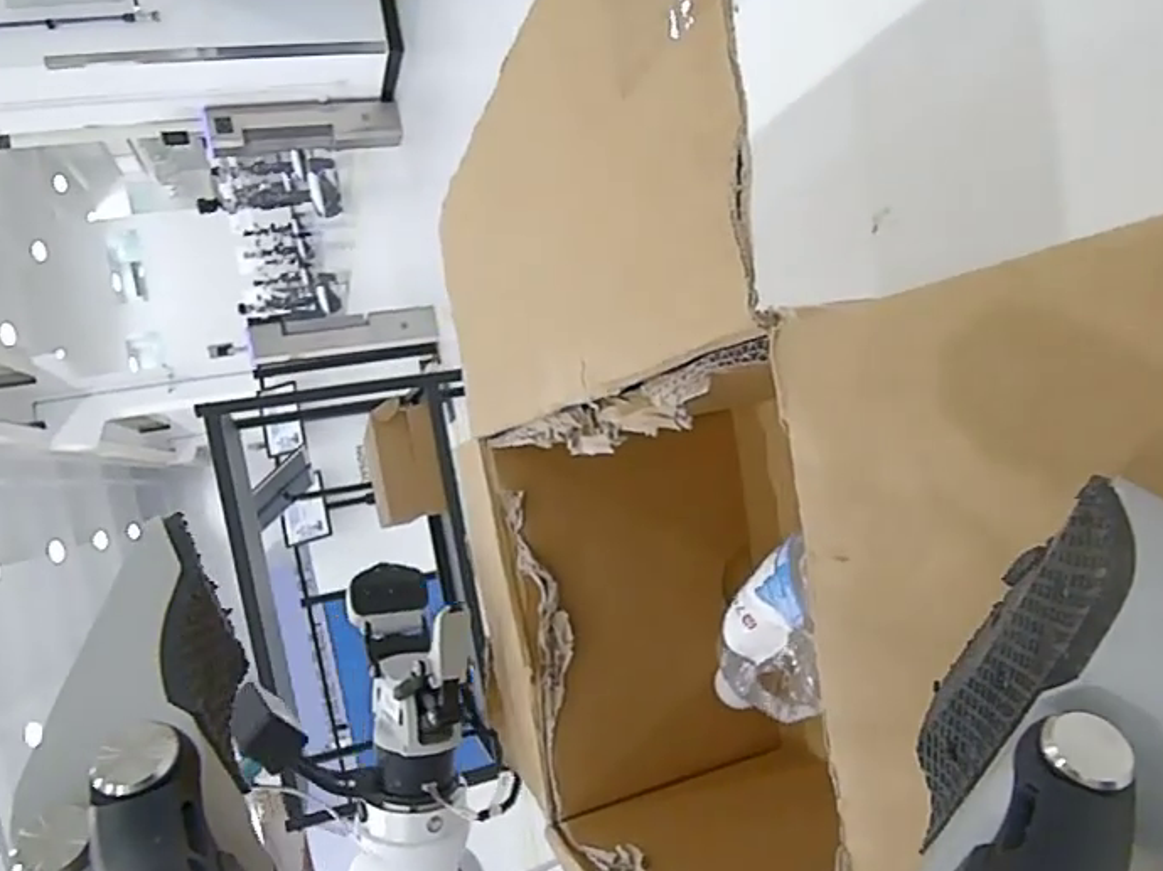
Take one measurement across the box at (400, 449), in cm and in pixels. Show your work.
Actual span ≈ 21.4 cm
Edges: (395, 404), (409, 519)
Span in the image = √((409 - 395)² + (519 - 404)²) = 116 px
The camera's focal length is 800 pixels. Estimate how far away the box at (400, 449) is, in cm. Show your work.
Distance from the camera = focal length · actual span / span in the image = 800 · 21.4 / 116 = 147.6 cm
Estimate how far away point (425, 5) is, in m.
3.607
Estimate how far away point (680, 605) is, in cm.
47.7
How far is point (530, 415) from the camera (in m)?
0.321
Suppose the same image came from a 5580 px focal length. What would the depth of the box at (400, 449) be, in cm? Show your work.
Distance from the camera = focal length · actual span / span in the image = 5580 · 21.4 / 116 = 1029.4 cm
